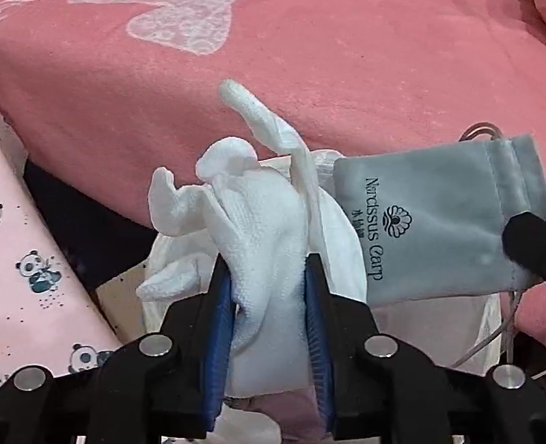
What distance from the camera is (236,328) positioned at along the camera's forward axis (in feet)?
0.37

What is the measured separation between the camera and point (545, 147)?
0.35m

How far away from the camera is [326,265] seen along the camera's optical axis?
125 mm

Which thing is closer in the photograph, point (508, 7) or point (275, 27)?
point (275, 27)

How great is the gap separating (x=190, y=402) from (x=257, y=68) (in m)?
0.33

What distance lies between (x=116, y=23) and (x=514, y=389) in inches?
17.12

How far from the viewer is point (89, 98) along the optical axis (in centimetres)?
38.9

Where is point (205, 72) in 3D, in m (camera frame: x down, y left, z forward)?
(-0.130, 0.060, 0.350)

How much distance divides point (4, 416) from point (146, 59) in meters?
0.35

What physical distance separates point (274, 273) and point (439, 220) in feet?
0.25

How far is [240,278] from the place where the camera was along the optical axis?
0.361 ft

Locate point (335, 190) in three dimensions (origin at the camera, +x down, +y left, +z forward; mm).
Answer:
(-13, -25, 171)

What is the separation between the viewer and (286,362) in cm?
11.6

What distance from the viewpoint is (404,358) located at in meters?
0.08

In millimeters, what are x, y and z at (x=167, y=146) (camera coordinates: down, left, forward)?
(-72, 103, 398)

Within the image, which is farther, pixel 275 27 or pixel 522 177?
pixel 275 27

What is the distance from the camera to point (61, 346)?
0.763 feet

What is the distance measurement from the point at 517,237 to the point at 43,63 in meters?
0.44

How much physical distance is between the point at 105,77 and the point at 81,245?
0.28 metres

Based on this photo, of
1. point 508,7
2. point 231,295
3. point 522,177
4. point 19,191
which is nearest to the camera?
point 231,295

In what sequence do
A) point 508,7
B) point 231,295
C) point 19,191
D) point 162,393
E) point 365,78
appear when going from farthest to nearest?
1. point 508,7
2. point 365,78
3. point 19,191
4. point 231,295
5. point 162,393

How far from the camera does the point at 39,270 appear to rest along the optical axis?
0.854ft

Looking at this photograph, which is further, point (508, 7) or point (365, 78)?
point (508, 7)
